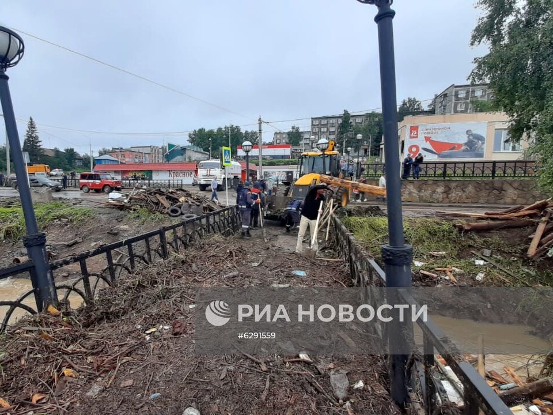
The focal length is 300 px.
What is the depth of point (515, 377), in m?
3.627
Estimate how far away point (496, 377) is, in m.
3.615
